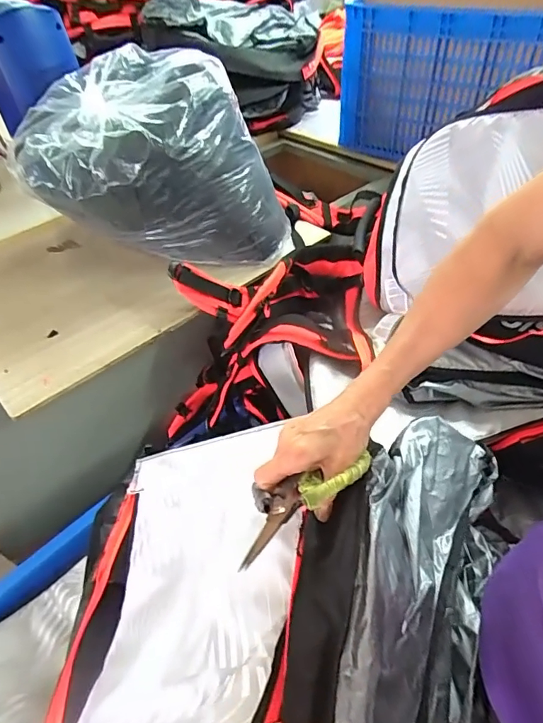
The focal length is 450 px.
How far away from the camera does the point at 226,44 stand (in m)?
1.186

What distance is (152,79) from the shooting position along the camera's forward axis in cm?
77.9

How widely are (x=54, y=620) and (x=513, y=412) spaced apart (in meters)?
0.784

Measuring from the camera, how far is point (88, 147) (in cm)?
70.1

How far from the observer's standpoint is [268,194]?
0.861 m

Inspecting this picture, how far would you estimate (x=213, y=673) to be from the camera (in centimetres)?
39.3

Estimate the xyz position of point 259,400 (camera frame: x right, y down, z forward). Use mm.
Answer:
(-26, 83, 939)

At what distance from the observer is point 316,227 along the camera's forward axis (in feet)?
3.154

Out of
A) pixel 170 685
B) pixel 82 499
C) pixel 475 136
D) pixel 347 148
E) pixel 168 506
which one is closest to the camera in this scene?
pixel 170 685

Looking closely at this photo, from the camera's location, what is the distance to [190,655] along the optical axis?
424mm

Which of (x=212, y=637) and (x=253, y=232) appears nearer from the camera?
(x=212, y=637)

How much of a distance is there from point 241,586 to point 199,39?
4.237 feet

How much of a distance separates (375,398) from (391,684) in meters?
0.236

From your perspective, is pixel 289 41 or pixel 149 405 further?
pixel 289 41

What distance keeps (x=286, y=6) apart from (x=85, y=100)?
0.886 m

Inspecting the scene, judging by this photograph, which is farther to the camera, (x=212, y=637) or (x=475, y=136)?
(x=475, y=136)

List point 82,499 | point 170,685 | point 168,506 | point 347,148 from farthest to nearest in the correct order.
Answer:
1. point 347,148
2. point 82,499
3. point 168,506
4. point 170,685

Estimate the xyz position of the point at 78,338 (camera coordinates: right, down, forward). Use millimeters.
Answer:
(-325, -38, 753)

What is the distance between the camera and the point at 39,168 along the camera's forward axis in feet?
2.330

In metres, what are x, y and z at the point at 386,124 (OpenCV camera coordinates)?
(0.277, -0.570, 1.098)

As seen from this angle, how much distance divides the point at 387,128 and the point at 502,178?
50.8 centimetres

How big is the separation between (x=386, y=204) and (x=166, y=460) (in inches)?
24.28

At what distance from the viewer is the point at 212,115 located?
0.732m
